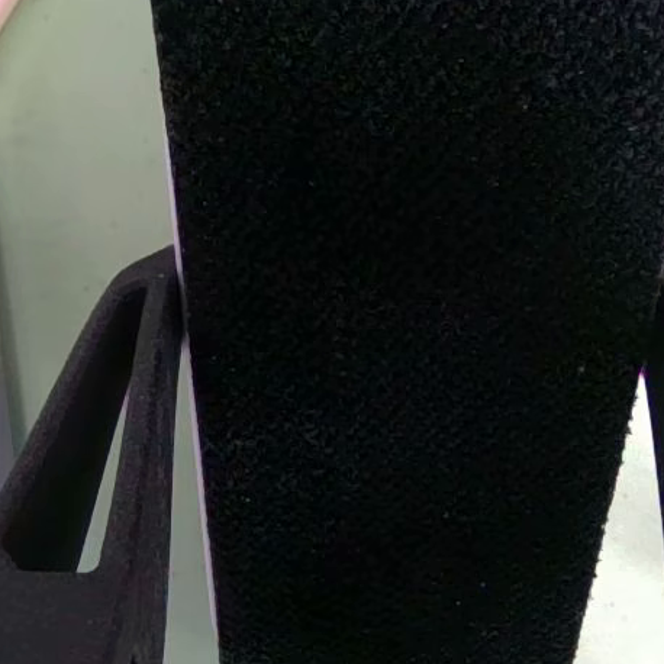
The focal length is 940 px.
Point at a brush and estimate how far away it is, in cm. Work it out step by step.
Pixel: (422, 274)
Opposite edges: (177, 258), (663, 258)
Span in pixels = 663 - 177 = 486 px
Actual span ~ 5.4 cm
Depth = focal length * actual span / span in pixels = 940 * 5.4 / 486 = 10.4 cm
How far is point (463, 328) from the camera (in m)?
0.11
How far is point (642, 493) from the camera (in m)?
0.17
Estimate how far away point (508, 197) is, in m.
0.10
